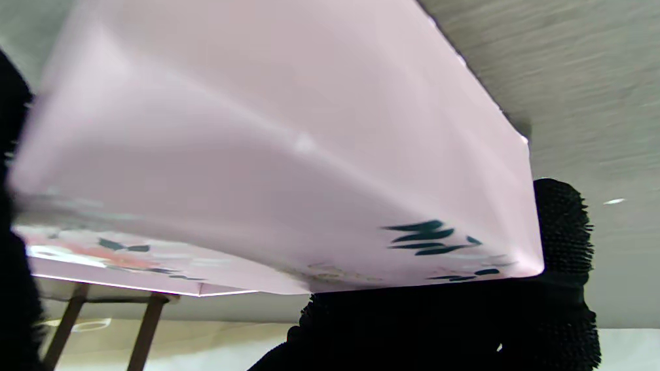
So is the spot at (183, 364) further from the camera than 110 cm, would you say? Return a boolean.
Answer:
False
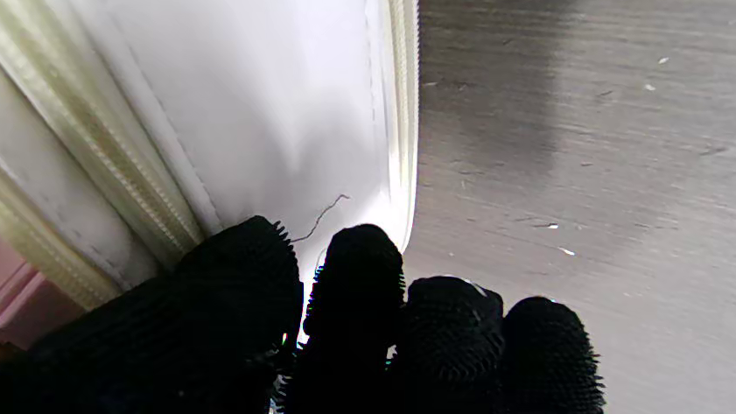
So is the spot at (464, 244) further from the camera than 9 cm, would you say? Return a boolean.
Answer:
True
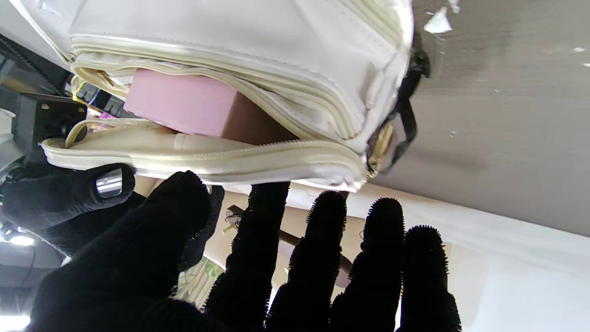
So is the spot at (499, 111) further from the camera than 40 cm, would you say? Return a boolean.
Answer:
False
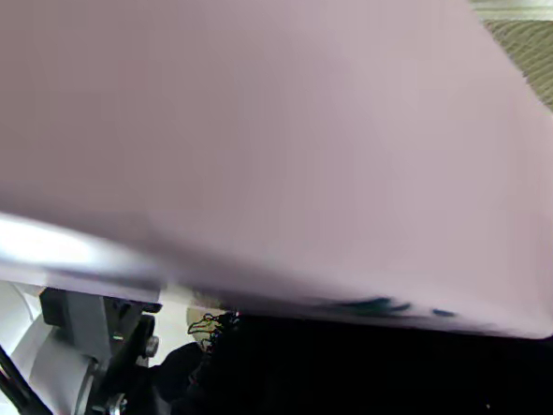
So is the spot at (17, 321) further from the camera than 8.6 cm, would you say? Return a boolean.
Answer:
True
